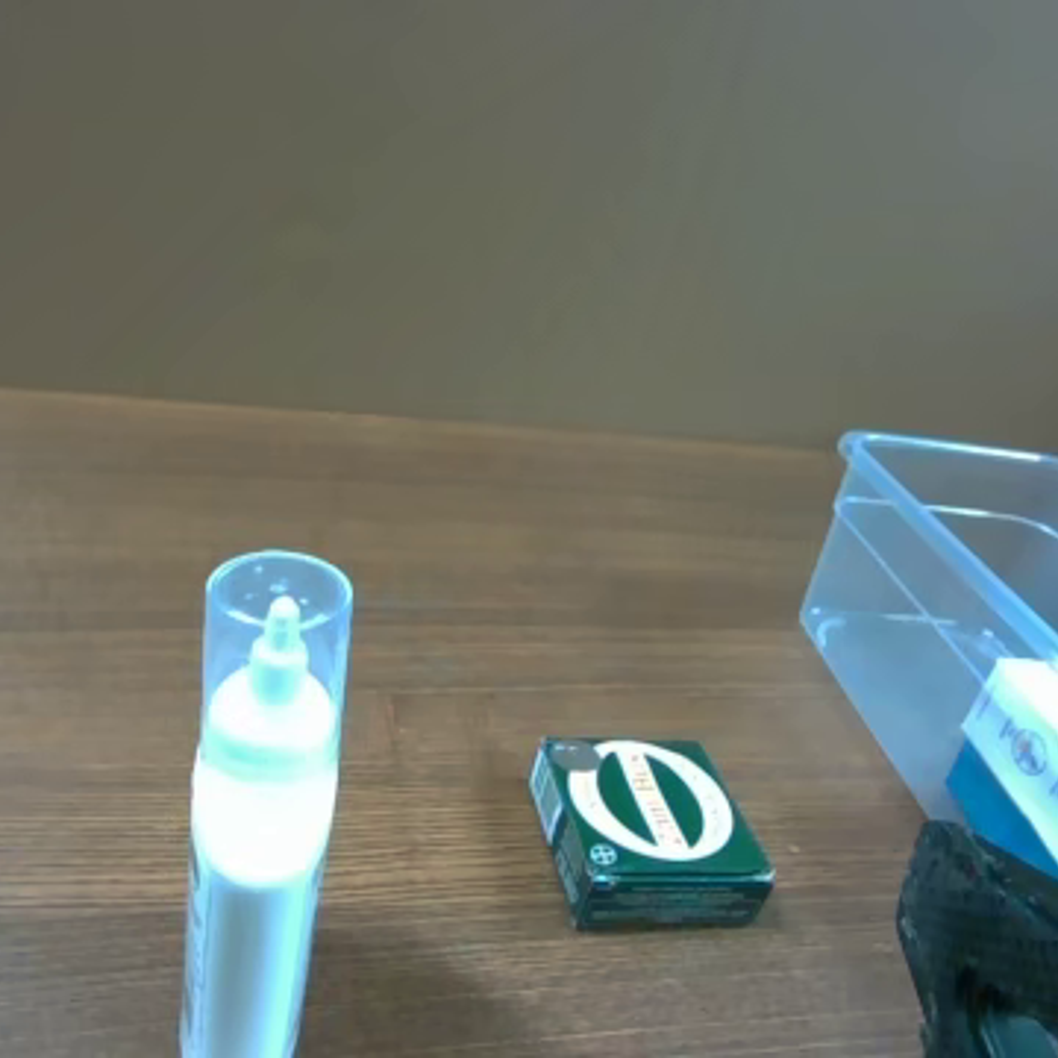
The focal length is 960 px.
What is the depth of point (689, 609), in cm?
48.3
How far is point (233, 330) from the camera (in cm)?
58.7
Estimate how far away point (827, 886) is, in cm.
33.6
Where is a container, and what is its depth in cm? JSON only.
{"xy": [938, 598], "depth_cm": 37.5}
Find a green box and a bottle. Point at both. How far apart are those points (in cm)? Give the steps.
Green box: at (659, 853), depth ≈ 30.2 cm
Bottle: at (242, 959), depth ≈ 19.4 cm
Difference across the image ≈ 11.0 cm
Depth difference = 30.2 - 19.4 = 10.8 cm
Total distance = √(difference across the image² + depth difference²) = √(11.0² + 10.8²) = 15.4 cm
